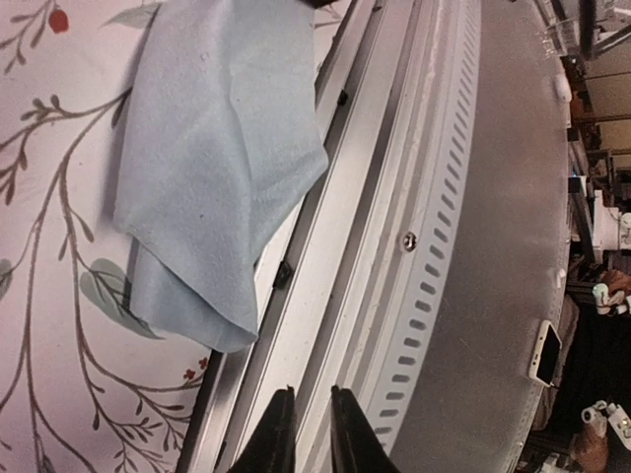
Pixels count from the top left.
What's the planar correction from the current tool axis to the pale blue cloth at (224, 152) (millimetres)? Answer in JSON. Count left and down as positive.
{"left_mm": 25, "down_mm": -68}

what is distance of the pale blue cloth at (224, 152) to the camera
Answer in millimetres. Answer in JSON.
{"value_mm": 91}

